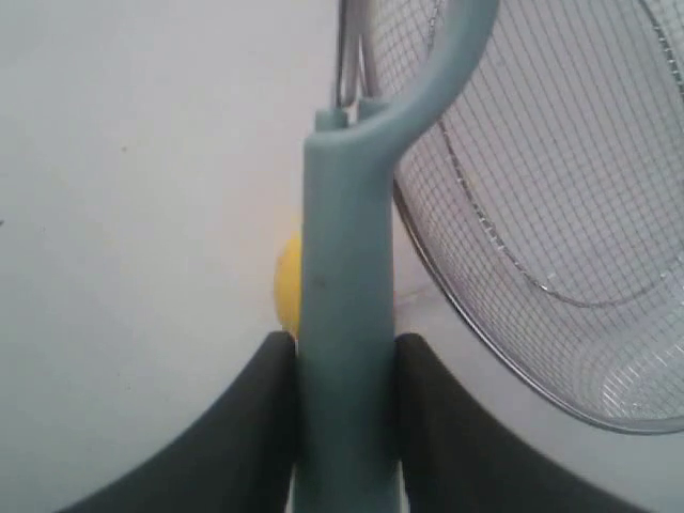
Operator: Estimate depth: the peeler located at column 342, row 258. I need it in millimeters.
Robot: About 108 mm.
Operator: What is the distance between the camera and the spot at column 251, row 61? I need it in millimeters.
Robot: It's about 249 mm away.
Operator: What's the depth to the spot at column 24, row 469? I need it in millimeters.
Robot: Roughly 265 mm.
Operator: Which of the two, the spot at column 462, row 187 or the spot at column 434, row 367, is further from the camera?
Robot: Farther: the spot at column 462, row 187
